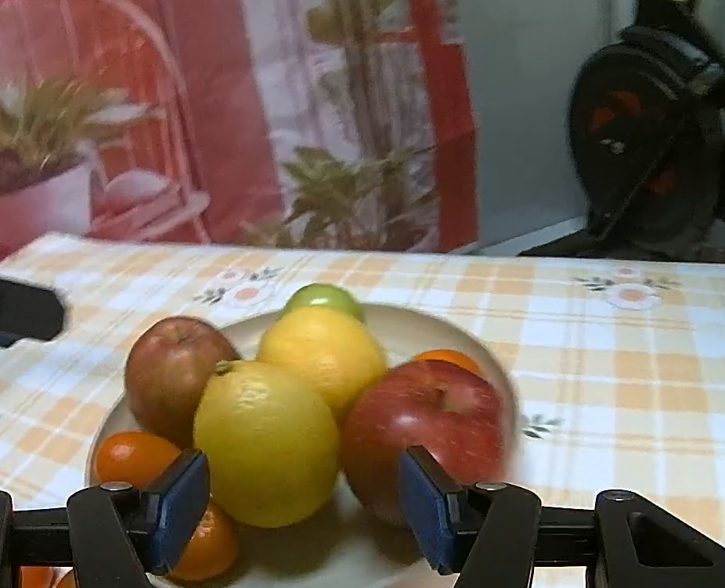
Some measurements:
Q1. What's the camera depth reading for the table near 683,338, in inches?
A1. ~11.9 in

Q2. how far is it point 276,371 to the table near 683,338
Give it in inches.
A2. ~9.3 in

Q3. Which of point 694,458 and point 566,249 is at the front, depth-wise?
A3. point 694,458

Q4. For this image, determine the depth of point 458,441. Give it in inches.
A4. ~7.4 in

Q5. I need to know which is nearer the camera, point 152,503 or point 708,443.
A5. point 152,503

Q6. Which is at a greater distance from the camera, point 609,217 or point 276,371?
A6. point 609,217

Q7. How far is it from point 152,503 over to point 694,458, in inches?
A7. ~9.1 in

